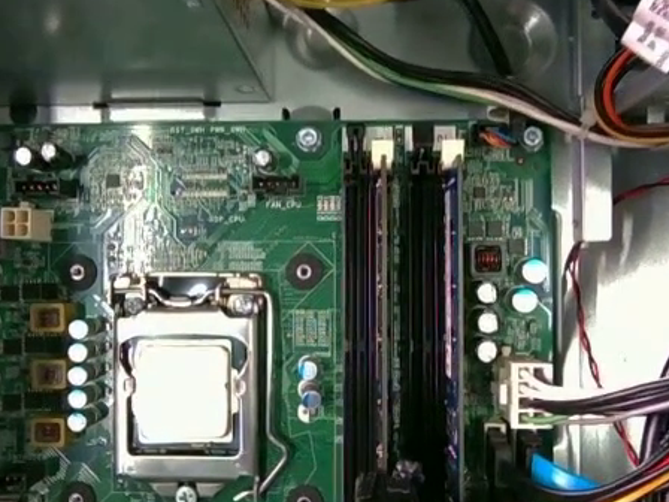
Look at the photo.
Where in the image can you see the green motherboard?
Answer: 220,196
Point to a ram stick, then give the depth in centimetres.
Answer: 453,302, 17.4 cm
Find the processor socket and give the pixel.
Answer: 184,392
Range to the point at 44,386? Tell me briefly.
Answer: Roughly 18.9 cm.
Estimate the camera's range to the point at 206,166. Answer in a sentence.
Answer: It's about 19.7 cm away.
